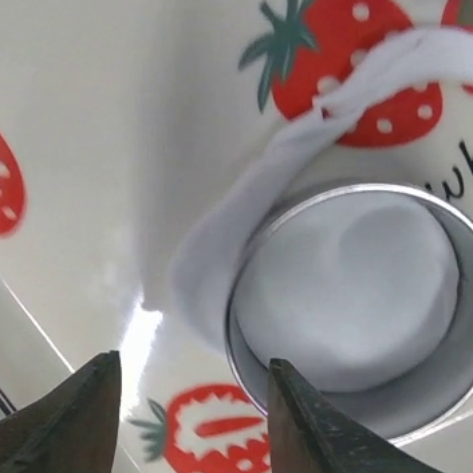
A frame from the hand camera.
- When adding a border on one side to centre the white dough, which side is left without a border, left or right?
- Left.
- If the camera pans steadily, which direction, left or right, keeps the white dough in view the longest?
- Right.
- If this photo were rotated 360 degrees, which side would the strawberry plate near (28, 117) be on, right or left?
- Left.
